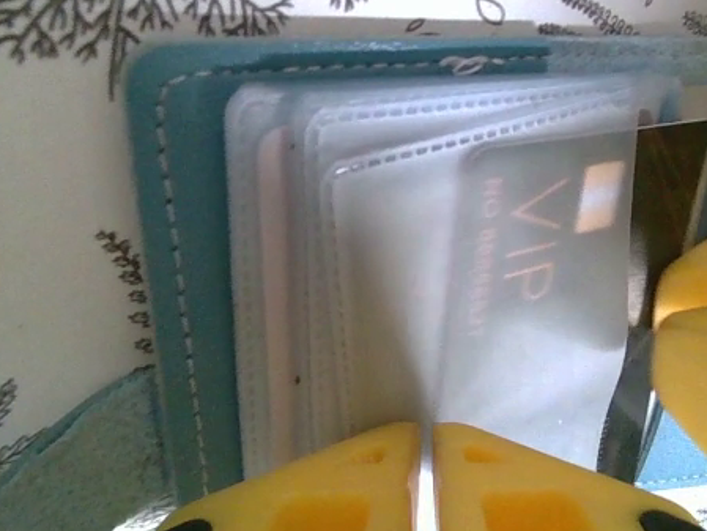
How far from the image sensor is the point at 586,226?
9.3cm

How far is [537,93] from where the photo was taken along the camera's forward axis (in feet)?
0.267

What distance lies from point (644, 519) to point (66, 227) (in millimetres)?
70

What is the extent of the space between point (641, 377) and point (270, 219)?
0.271 feet

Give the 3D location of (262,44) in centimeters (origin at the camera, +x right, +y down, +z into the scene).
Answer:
(-1.1, -2.6, 7.1)

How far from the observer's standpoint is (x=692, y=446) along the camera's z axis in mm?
137

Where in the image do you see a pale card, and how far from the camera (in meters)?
[533,273], 0.092 meters

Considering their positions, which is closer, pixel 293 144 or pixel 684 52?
pixel 293 144

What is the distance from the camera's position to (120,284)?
78mm

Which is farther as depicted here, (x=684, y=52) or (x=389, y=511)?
(x=684, y=52)

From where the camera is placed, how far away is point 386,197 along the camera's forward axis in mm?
76

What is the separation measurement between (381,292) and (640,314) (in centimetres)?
5.7

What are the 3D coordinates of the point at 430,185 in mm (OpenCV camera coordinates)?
(10, -10, 78)

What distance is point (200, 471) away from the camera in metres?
0.090

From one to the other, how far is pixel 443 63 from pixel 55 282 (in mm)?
55

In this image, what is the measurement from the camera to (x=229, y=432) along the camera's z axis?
0.289 feet

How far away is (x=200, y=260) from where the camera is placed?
0.076 meters

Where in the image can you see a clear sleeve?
(377, 257)
